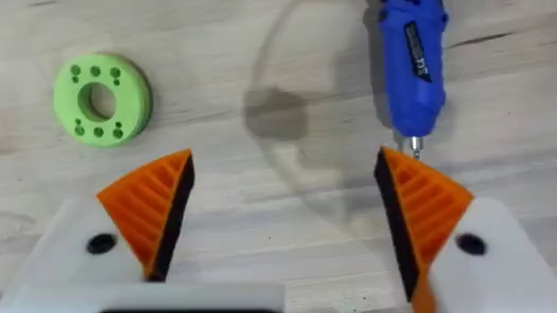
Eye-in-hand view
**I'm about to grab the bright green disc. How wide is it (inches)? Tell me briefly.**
The width of the bright green disc is 3.6 in.

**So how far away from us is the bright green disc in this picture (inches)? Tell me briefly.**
The bright green disc appears at a camera distance of 14.0 in.

